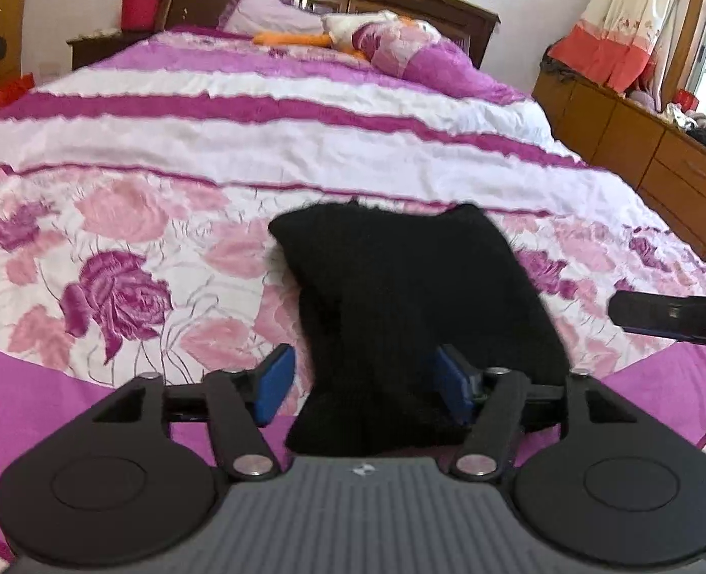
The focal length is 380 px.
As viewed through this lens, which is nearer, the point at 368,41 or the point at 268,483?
the point at 268,483

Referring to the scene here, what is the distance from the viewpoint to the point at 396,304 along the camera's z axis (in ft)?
0.740

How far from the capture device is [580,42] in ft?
5.705

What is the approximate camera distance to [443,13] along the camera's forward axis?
177.6 centimetres

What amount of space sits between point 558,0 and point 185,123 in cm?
266.8

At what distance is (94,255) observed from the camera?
0.256 m

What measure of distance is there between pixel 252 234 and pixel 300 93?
1.758 feet

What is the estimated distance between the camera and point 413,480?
0.058 metres

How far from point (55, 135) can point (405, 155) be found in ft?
1.801

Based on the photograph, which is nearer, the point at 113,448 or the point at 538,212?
the point at 113,448

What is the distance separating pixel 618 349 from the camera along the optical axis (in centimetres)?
32.7

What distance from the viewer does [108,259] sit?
0.849 feet

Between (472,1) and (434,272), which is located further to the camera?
(472,1)

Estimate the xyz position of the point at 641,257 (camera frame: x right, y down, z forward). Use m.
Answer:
(0.512, -0.044, 0.529)

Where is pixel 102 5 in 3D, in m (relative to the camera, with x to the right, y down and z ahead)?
(-1.494, -1.597, 1.369)

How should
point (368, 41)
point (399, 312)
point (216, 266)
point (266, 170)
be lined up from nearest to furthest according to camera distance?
point (399, 312) → point (216, 266) → point (266, 170) → point (368, 41)

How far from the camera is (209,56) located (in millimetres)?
1047

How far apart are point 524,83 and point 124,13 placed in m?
2.551

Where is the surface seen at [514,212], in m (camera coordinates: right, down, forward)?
(0.232, -0.105, 0.502)

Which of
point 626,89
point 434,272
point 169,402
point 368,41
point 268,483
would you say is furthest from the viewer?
point 626,89

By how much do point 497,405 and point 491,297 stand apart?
0.187 m

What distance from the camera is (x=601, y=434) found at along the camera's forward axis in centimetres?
6.1

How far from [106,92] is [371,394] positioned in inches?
33.17
